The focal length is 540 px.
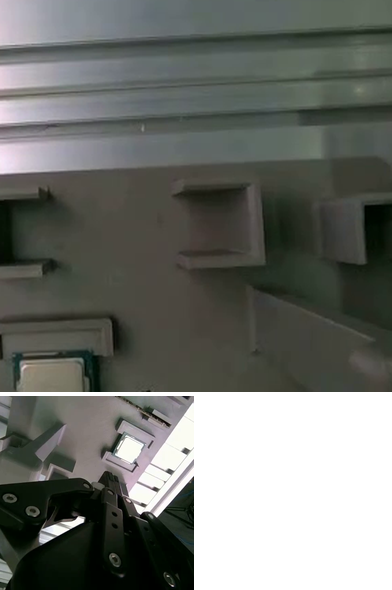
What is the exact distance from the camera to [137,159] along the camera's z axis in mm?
273

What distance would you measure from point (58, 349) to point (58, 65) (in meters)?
0.141

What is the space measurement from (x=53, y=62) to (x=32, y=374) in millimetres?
154

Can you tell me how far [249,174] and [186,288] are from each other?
65mm

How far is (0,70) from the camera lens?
26.4 centimetres

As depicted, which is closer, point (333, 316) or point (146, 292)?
point (333, 316)

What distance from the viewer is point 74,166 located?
10.52 inches

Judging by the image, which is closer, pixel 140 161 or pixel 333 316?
pixel 333 316

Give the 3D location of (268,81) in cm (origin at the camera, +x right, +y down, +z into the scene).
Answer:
(3.6, -5.9, 28.7)

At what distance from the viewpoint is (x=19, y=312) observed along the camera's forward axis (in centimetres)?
25.3

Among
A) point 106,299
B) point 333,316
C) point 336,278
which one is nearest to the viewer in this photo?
point 333,316

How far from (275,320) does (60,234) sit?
0.107 meters

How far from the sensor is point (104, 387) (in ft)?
0.848

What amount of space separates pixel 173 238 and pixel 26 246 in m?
0.072

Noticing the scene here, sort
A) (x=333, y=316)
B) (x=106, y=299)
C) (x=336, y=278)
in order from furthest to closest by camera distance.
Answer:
(x=336, y=278)
(x=106, y=299)
(x=333, y=316)

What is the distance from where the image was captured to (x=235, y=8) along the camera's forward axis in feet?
0.936

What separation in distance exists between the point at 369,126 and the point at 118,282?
151mm

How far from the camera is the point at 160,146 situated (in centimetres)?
27.5

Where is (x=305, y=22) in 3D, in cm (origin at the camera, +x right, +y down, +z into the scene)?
(5.5, -8.9, 29.1)

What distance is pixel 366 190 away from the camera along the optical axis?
286 millimetres

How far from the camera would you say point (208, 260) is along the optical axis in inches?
9.08

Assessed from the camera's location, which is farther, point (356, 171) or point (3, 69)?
point (356, 171)

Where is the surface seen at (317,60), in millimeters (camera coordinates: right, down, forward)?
(61, -69, 292)
